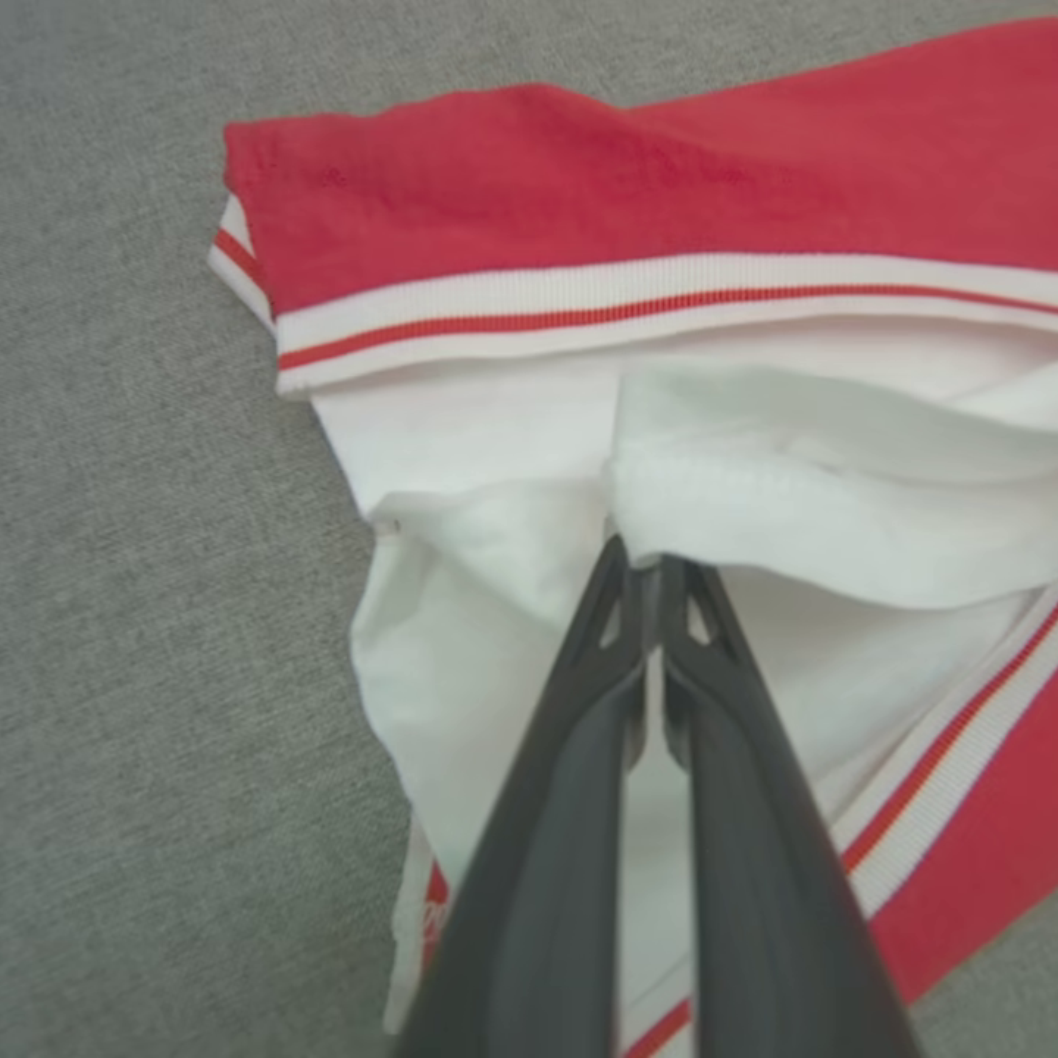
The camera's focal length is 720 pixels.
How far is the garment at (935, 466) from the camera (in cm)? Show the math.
Actual size ≈ 19.3 cm
Edges: (879, 56), (999, 928)
Size in the image = √((999 - 879)² + (928 - 56)²) = 880 px
Depth = focal length · actual size / size in the image = 720 · 19.3 / 880 = 15.8 cm
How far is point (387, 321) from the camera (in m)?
0.142
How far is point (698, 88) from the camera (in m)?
0.172
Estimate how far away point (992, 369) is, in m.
0.145
